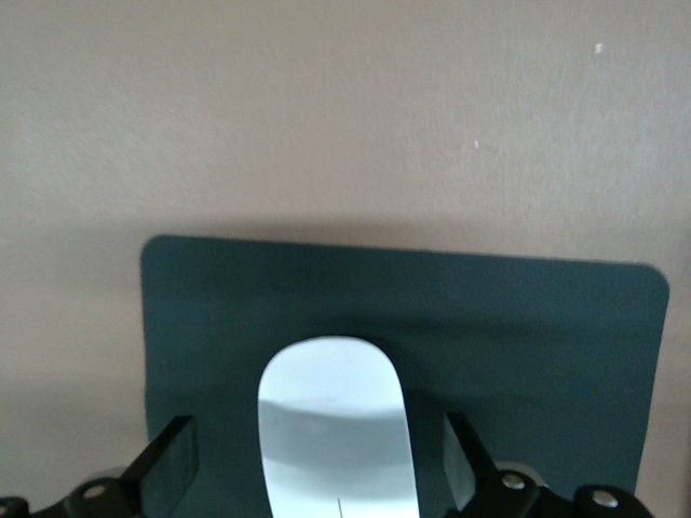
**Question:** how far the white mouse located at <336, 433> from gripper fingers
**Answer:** 0.010 m

